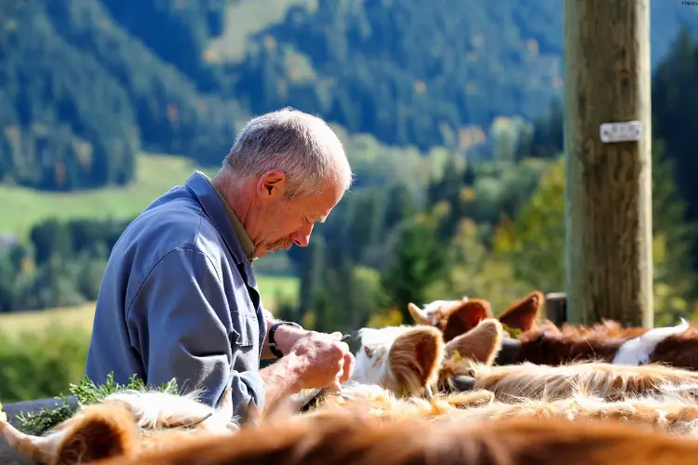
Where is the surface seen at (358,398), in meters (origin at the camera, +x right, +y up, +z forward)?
(0.02, -0.40, 2.16)

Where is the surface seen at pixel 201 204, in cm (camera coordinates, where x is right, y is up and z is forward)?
(-41, 8, 248)

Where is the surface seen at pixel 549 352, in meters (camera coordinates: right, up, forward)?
(0.72, -0.43, 3.19)

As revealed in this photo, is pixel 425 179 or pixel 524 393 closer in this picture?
pixel 524 393

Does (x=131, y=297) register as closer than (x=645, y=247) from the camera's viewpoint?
Yes

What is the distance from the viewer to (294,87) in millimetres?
61688

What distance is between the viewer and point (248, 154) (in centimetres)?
249

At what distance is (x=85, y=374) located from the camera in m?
2.26

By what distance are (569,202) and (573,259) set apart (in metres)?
0.27

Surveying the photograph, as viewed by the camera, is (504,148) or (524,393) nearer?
(524,393)

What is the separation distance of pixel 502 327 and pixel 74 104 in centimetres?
6458

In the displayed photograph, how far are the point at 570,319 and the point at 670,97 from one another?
137 feet

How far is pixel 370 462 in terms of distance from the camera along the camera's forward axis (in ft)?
2.11

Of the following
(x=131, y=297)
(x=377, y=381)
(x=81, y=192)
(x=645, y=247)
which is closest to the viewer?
(x=131, y=297)

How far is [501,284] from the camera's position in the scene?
42938mm

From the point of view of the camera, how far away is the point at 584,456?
2.03ft

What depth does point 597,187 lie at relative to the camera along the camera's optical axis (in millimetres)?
4055

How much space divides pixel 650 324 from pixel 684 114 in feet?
138

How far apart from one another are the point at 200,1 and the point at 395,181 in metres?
23.2

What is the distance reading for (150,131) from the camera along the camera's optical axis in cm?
6278

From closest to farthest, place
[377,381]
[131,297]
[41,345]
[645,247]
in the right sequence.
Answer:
1. [131,297]
2. [377,381]
3. [645,247]
4. [41,345]

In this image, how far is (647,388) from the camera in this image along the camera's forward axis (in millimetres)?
2426

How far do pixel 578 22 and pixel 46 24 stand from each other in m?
69.5
